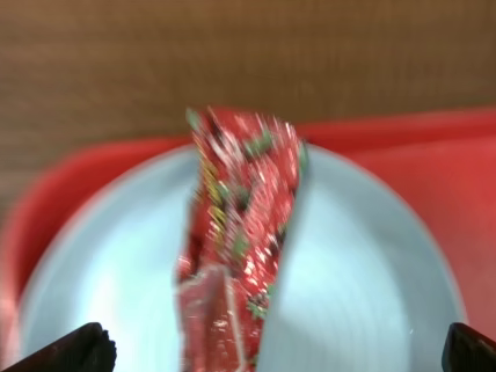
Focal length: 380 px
Are the gripper fingertips closer than 2 inches to the red wrapper at <250, 145>? Reply YES or NO.
NO

How far forward until the jaws are level with the plate at <366, 306>? Use a full sentence.
The approach-axis offset between the TCP and the plate at <366, 306> is 2.7 inches.

How should I move, left or right, to get my gripper in line with the plate at <366, 306>? Use a full sentence.
Measured against the claw, the plate at <366, 306> lies right.

